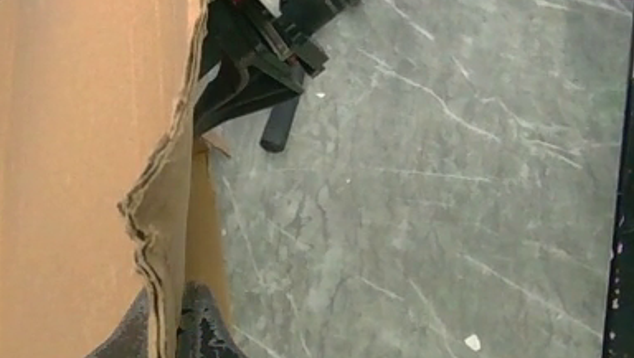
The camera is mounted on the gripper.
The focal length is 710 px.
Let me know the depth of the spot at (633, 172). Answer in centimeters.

50.6 centimeters.

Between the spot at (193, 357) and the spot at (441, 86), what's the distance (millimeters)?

481 millimeters.

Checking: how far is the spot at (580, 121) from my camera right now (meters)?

0.533 meters.

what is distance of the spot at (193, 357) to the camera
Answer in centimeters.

9.8 centimeters.

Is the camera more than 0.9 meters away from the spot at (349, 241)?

No.

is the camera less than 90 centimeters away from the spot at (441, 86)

Yes.

